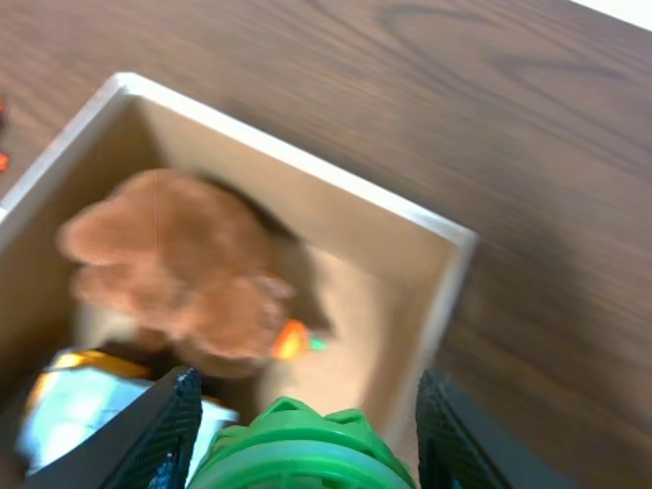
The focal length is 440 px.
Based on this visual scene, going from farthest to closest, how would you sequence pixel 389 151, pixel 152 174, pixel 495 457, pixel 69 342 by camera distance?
1. pixel 389 151
2. pixel 69 342
3. pixel 152 174
4. pixel 495 457

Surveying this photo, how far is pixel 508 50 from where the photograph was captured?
381 millimetres

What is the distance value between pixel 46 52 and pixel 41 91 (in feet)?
0.13

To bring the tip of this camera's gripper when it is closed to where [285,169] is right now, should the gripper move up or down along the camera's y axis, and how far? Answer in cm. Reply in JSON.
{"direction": "up", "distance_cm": 7.1}

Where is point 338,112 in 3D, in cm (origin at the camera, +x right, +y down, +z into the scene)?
(1.0, -10.3, 34.2)

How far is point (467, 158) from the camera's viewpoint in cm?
33.7

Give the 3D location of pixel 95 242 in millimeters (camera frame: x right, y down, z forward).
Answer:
(-109, -1, 202)

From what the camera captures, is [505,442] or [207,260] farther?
[207,260]

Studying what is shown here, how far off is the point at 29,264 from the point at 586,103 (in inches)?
16.18

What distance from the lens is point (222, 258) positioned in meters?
0.22

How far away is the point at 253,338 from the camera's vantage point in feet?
0.70

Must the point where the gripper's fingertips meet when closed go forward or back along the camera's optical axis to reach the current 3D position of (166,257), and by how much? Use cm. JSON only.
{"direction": "forward", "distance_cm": 10.9}

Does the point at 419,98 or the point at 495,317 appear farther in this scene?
the point at 419,98

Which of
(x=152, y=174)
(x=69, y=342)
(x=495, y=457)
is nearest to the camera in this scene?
(x=495, y=457)

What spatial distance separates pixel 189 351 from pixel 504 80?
0.32m

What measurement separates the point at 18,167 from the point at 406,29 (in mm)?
327

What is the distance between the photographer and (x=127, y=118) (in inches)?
8.89

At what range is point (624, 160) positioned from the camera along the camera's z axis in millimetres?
350

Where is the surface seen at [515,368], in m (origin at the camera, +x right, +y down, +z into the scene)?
(0.118, 0.078, 0.282)

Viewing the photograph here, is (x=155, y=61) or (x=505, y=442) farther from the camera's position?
(x=155, y=61)

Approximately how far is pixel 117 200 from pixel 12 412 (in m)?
0.14

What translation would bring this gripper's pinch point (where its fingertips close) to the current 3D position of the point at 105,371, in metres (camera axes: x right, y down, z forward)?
(-0.098, 0.025, 0.104)

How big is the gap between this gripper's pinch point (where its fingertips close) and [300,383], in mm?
177

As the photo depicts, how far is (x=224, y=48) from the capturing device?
0.36 meters

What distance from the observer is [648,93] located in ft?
1.24

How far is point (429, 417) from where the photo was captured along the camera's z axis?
3.63 inches

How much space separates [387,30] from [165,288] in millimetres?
299
